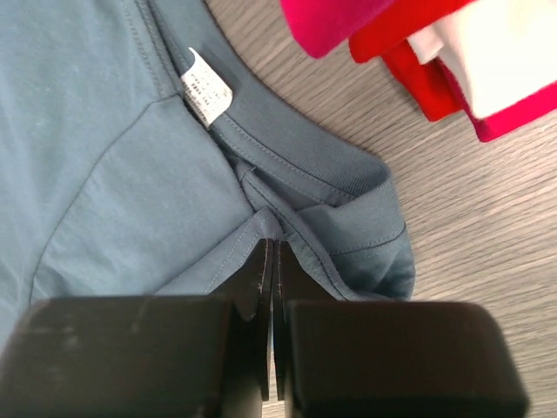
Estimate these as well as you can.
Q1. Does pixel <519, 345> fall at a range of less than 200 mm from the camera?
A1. Yes.

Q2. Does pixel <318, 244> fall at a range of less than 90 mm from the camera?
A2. No.

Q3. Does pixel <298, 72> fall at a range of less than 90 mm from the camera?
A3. No.

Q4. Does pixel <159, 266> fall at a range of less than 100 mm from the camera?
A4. No.

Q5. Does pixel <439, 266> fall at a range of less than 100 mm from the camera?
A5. No.

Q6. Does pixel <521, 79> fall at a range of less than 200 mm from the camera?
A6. Yes.

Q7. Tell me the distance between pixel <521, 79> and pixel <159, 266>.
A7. Approximately 186 mm.

